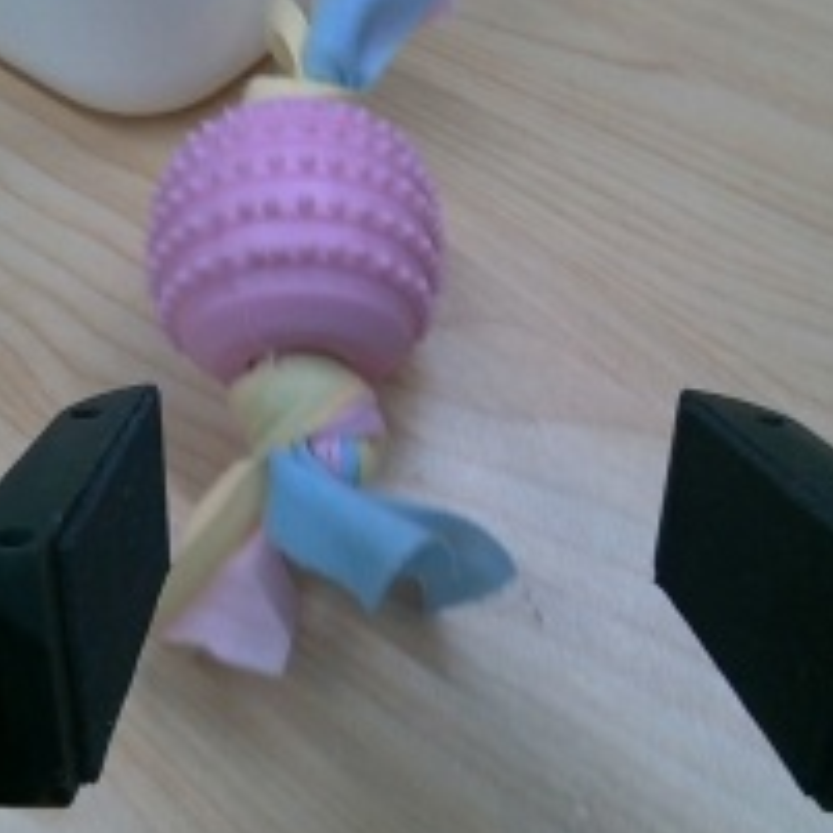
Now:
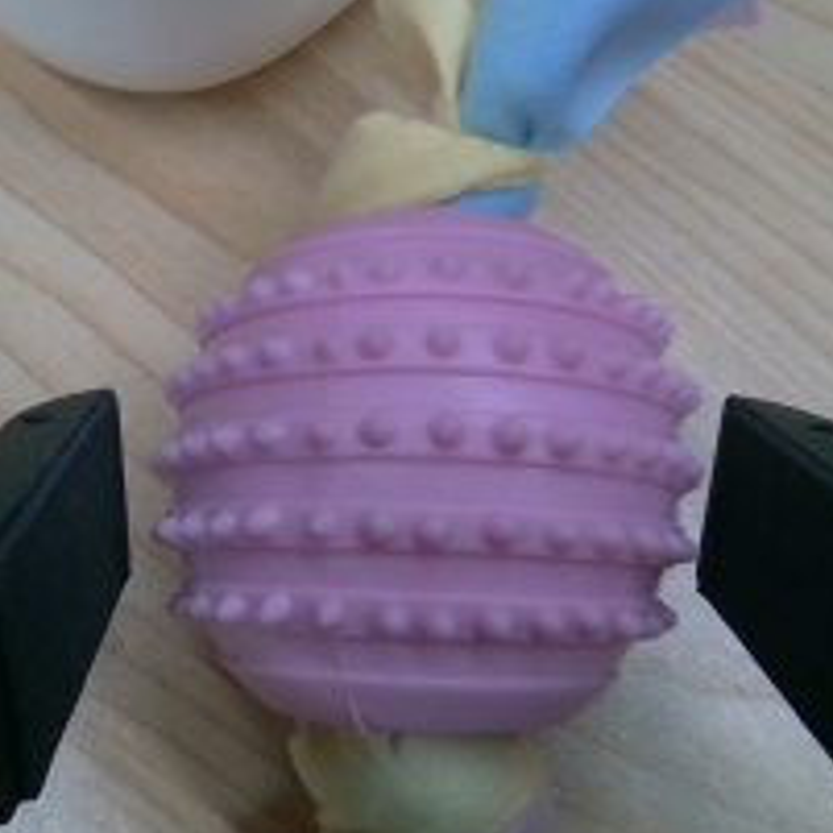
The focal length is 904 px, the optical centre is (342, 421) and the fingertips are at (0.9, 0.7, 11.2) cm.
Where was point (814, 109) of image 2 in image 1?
[566, 96]
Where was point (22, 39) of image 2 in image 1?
[56, 81]
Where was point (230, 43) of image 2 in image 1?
[185, 69]
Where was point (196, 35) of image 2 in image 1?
[161, 60]
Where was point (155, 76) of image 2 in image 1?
[140, 96]
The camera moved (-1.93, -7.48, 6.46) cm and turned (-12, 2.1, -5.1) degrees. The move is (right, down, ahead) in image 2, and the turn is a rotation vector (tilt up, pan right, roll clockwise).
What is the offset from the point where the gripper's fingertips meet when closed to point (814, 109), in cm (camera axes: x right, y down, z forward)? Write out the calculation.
In image 1: (566, 96)
Lens distortion: small
With the camera's turn undone = (566, 96) rotated by (12, -2.1, 5.1) degrees = (592, -111)
Shift in x = 592 − 814 = -222 px
Pixels from centre = 592 − 342 = 250 px
Depth = (focal length × move right − pixels from centre × move ahead) ÷ shift = (904 × (-1.93) − 250 × 6.46) ÷ (-222) = (-1744.72 − 1615) ÷ (-222) = -3359.72 ÷ (-222) = 15.1 cm
Right of the camera = (x − centre x) × depth ÷ focal length = (814 − 342) × 15.1 ÷ 904 = 7.9 cm
Down from the camera = (y − centre y) × depth ÷ focal length = (109 − 421) × 15.1 ÷ 904 = -5.2 cm
Offset = (right, down, depth) − fingertips = (7.9, -5.2, 15.1) − (0.9, 0.7, 11.2) = (7.0, -5.9, 3.9) cm
Between the fingers? no
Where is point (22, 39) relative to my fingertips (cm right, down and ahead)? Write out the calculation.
In image 1: (56, 81)
Lens distortion: small
With the camera's turn undone = (56, 81) rotated by (12, -2.1, 5.1) degrees = (28, -194)
Shift in y = -194 − 39 = -233 px
Pixels from centre = -194 − 421 = -615 px
Depth = (focal length × move down − pixels from centre × move ahead) ÷ shift = (904 × (-7.48) − (-615) × 6.46) ÷ (-233) = (-6761.92 − (-3972.9)) ÷ (-233) = -2789.02 ÷ (-233) = 12.0 cm
Right of the camera = (x − centre x) × depth ÷ focal length = (22 − 342) × 12.0 ÷ 904 = -4.2 cm
Down from the camera = (y − centre y) × depth ÷ focal length = (39 − 421) × 12.0 ÷ 904 = -5.1 cm
Offset = (right, down, depth) − fingertips = (-4.2, -5.1, 12.0) − (0.9, 0.7, 11.2) = (-5.1, -5.8, 0.8) cm
Between the fingers? no
